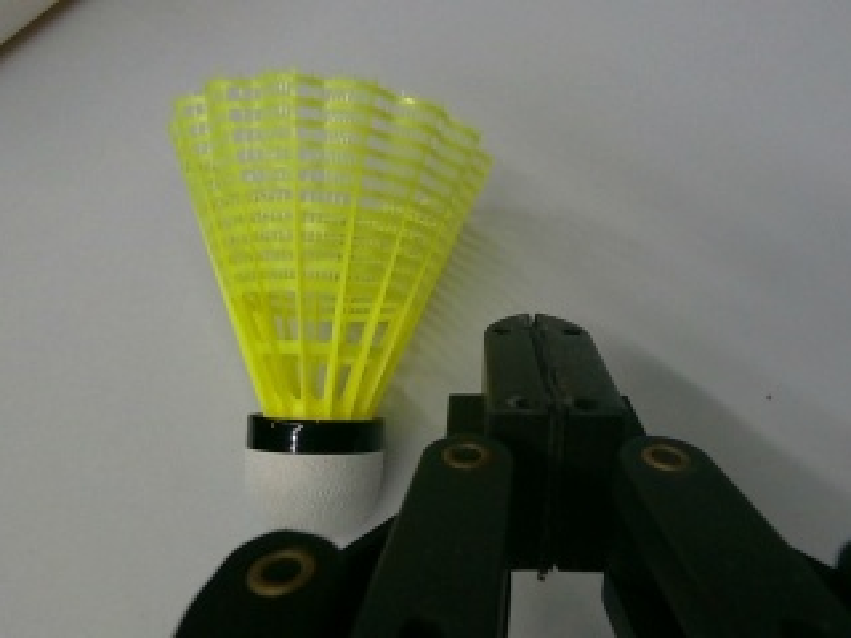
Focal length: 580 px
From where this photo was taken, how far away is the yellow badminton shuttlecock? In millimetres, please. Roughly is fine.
It's roughly 107 mm from the lens.
